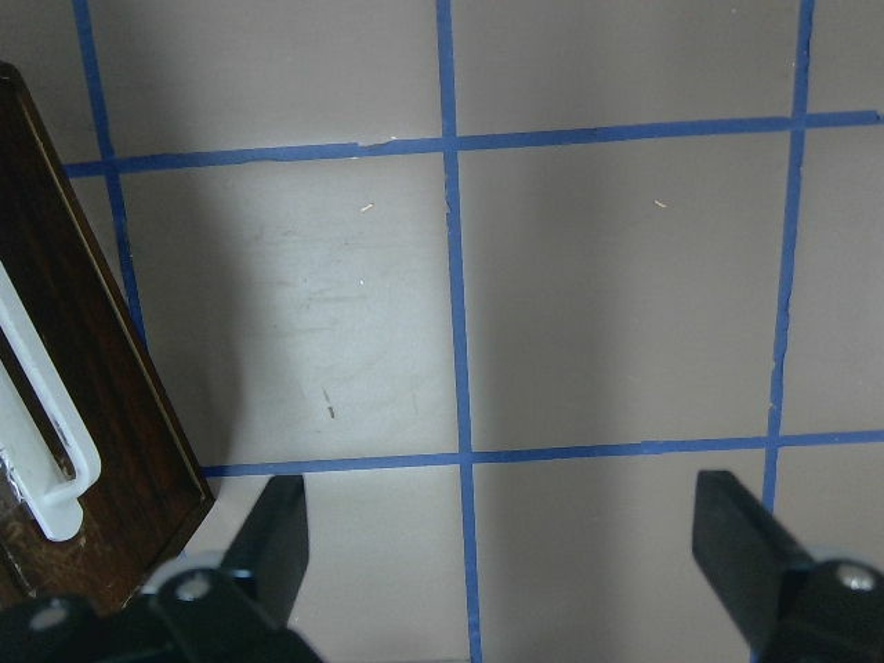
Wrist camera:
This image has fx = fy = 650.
Q: If the gripper moves 40 cm in the direction it points, is it still short of the handle, or not?
A: No
B: Yes
A: A: No
Q: Can you confirm the handle lies to the right of the end effector?
A: No
B: Yes
A: A: No
